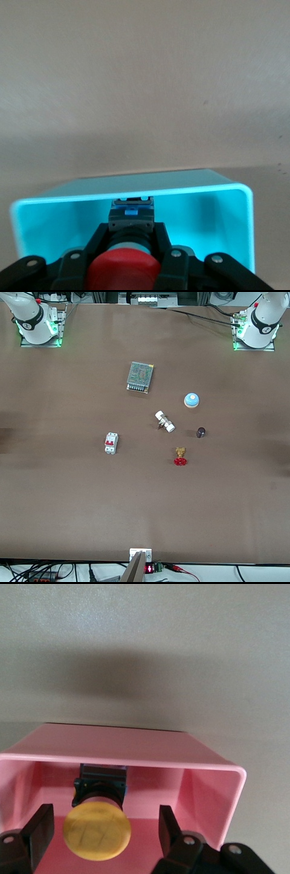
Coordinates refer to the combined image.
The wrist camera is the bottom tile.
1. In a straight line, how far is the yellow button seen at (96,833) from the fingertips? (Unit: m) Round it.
0.04 m
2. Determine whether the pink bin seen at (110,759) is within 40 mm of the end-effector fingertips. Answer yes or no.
no
